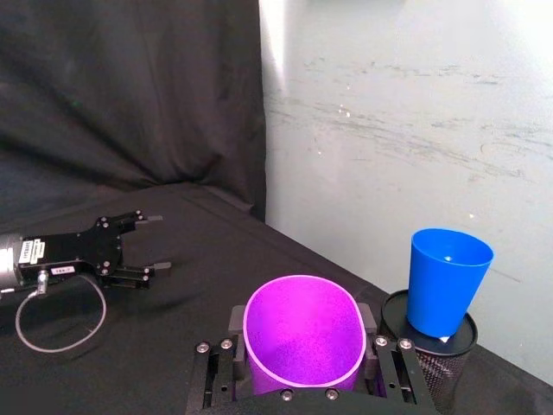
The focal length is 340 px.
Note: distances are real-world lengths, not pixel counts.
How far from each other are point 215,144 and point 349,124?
12.63 inches

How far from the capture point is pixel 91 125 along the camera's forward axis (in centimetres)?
71.0

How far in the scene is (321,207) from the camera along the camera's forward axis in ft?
3.152

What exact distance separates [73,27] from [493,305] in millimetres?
954

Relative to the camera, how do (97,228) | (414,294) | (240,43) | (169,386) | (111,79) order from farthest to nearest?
(240,43) → (111,79) → (97,228) → (169,386) → (414,294)

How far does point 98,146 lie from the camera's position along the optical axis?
73.7cm

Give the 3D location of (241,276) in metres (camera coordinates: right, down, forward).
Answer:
(-0.054, 0.107, 0.535)

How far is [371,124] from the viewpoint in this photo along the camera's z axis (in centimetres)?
75.8

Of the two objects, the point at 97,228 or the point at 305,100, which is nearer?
the point at 97,228

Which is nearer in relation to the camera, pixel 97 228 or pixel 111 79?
pixel 97 228

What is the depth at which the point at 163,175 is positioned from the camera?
83.8 cm

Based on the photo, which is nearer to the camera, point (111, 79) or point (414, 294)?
point (414, 294)

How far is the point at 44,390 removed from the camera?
0.351 m

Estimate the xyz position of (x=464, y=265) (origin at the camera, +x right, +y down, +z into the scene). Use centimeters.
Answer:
(14.3, 4.4, 25.6)

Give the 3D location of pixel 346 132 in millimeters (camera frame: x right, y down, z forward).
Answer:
(169, -181, 819)

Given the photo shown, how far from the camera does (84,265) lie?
372mm

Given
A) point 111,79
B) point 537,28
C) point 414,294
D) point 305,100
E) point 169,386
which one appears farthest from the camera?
point 305,100

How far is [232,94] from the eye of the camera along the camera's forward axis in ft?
2.591

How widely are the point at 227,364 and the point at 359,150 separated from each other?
2.406 feet

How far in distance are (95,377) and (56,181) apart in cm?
49.7

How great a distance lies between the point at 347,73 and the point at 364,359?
74.0 cm

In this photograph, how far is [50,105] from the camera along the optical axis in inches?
25.65

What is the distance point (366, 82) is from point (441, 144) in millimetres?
212
